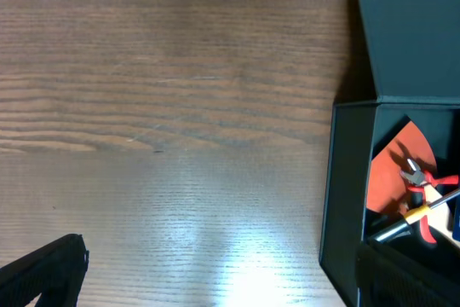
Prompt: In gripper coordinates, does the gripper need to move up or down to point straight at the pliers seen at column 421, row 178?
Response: Move the gripper down.

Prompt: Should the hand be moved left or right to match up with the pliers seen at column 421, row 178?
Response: My answer: right.

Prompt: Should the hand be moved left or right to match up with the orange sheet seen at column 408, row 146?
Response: My answer: right.

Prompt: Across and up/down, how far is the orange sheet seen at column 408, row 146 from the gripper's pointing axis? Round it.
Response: It's 19 centimeters right and 4 centimeters down.

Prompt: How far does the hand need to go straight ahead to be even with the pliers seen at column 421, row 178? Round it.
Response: That'd be 16 centimeters.

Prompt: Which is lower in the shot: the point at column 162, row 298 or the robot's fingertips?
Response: In the shot, the point at column 162, row 298 appears lower than the robot's fingertips.

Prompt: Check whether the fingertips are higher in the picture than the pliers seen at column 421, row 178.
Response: No.

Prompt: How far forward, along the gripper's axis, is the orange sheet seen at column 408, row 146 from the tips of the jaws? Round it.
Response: That'd be 18 centimeters.

